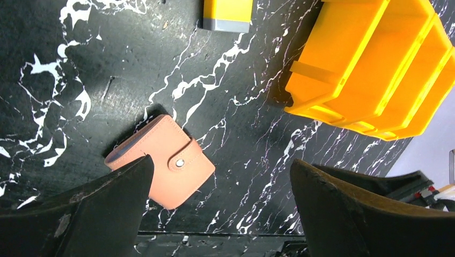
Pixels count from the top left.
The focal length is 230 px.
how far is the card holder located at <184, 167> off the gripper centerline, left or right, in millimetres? 41 to the left
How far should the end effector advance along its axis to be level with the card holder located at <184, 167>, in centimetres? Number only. 5.3
